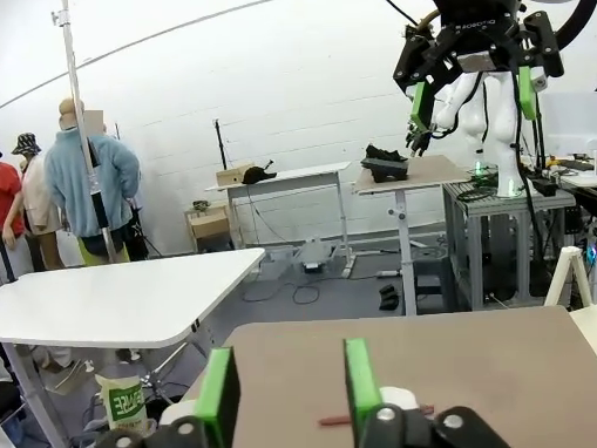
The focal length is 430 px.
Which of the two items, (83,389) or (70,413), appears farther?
(83,389)

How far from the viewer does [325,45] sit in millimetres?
3901

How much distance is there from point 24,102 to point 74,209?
330.8 cm

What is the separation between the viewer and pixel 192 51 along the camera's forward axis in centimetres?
409.8

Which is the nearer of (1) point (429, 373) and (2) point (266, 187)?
(1) point (429, 373)

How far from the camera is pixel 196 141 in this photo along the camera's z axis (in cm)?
435.3

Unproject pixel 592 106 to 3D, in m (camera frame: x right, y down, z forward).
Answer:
(1.637, -0.682, 1.914)

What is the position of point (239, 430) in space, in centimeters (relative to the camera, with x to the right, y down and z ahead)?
(-7.2, 25.7, 48.3)

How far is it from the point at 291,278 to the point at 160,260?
2313 mm

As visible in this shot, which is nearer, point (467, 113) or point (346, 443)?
point (346, 443)

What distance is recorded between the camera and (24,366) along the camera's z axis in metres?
1.40

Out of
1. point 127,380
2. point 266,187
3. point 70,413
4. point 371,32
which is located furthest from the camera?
point 371,32

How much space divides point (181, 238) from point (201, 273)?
12.199ft

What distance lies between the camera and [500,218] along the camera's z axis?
2.49 meters

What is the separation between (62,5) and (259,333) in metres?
1.72

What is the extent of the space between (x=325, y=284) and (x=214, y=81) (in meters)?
2.37

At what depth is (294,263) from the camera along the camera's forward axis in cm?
395.2

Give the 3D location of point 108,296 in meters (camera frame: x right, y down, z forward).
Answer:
(-0.521, 0.193, 1.075)

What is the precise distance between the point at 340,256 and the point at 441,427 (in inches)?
151.51

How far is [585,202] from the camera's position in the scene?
2428 millimetres

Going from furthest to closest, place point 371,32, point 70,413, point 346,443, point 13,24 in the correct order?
point 13,24, point 371,32, point 70,413, point 346,443

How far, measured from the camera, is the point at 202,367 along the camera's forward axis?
241.5cm

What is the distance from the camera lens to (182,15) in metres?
4.00
